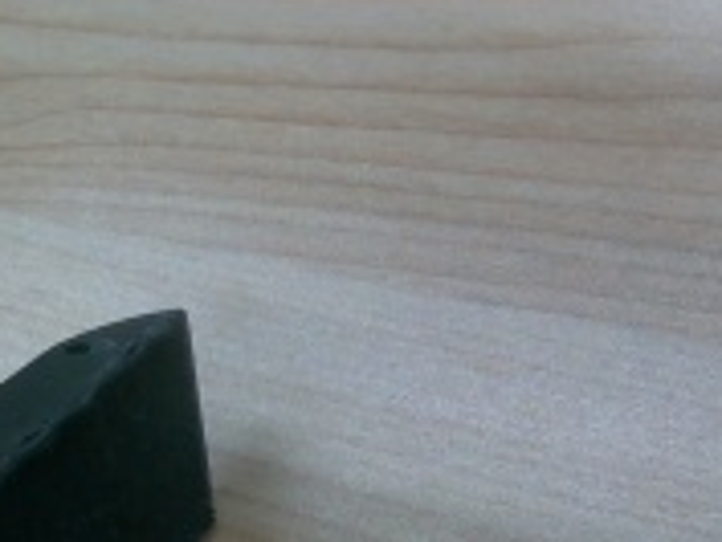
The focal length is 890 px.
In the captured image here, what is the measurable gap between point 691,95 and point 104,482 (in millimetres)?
88

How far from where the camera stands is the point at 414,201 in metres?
0.118

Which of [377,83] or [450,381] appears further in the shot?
[377,83]

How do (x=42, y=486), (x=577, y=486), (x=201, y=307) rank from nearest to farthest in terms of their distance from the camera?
(x=42, y=486)
(x=577, y=486)
(x=201, y=307)

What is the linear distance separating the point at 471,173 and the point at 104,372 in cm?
5.8

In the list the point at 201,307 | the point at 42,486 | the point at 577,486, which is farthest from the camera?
the point at 201,307

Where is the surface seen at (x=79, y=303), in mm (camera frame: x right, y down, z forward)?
(-34, 4, 119)

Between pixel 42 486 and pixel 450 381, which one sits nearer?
pixel 42 486

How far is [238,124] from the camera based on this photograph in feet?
0.424

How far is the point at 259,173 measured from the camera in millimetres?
124

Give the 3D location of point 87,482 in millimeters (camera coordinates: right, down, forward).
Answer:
(-21, 17, 74)

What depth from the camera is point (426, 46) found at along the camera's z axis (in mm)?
130

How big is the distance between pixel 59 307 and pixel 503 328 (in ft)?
0.181

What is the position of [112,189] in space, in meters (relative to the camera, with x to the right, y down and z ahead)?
(-0.032, -0.011, 0.127)

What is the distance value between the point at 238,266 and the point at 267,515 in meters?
0.032

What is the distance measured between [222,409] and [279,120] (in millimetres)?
42

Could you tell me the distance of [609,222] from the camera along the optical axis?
4.33 inches

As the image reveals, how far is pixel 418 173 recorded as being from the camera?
4.71 inches

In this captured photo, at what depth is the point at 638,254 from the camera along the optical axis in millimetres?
107

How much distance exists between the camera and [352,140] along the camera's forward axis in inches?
4.88

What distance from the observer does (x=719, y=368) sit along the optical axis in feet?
0.322

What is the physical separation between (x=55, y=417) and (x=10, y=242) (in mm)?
60

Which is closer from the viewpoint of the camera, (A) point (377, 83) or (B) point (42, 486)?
(B) point (42, 486)
